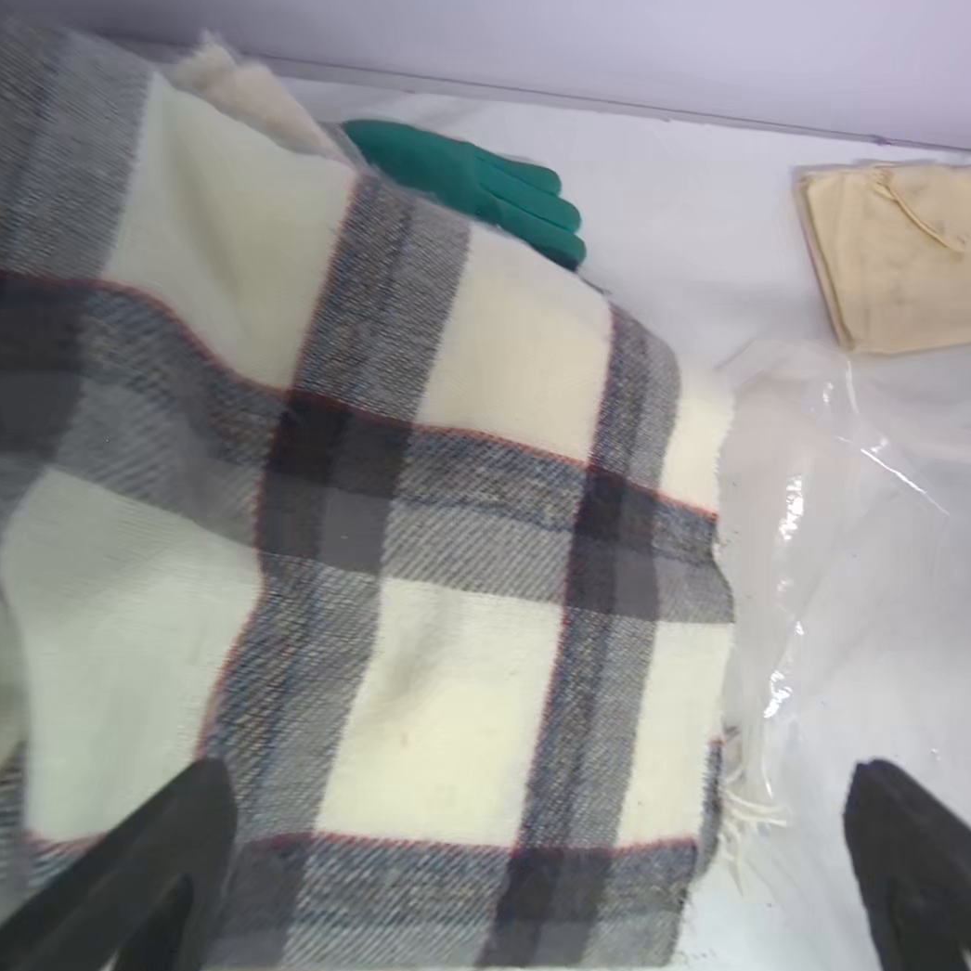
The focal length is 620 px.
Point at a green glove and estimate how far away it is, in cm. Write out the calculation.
Position in the image: (482, 183)
Endpoints: (361, 119), (579, 230)
Size in the image = √((579 − 361)² + (230 − 119)²) = 245 px
True size ≈ 15.8 cm
Depth = focal length × true size / size in the image = 620 × 15.8 / 245 = 40.0 cm
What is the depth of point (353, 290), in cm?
21.4
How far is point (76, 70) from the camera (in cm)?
18.1
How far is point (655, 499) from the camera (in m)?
0.266
